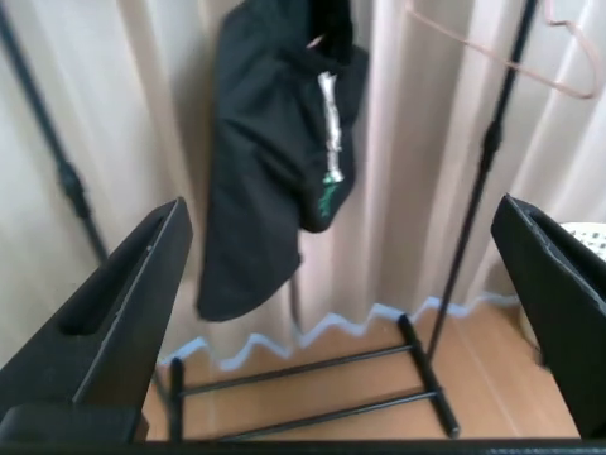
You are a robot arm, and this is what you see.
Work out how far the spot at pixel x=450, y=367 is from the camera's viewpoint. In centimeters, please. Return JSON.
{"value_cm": 126.6}
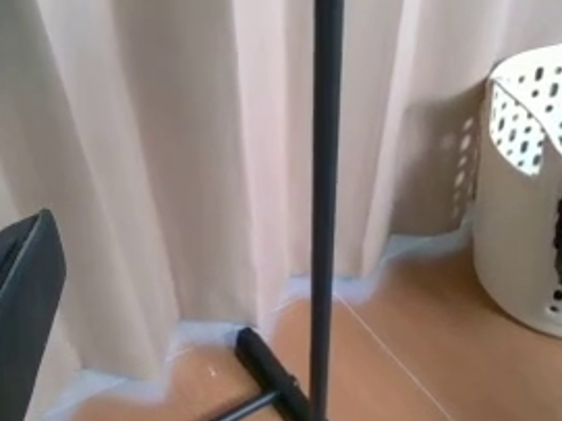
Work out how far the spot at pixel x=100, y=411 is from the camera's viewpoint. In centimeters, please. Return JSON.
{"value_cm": 95.4}
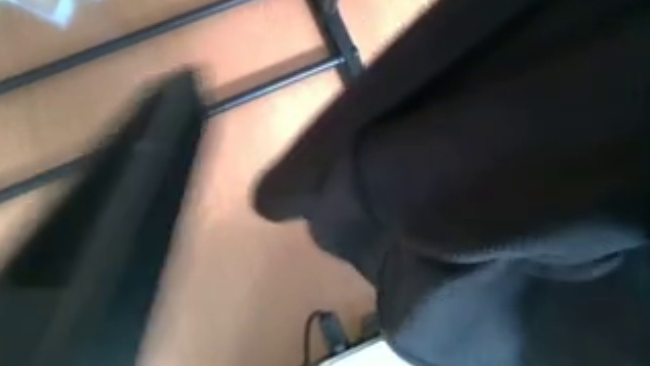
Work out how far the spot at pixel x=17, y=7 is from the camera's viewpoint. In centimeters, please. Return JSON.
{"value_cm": 110.7}
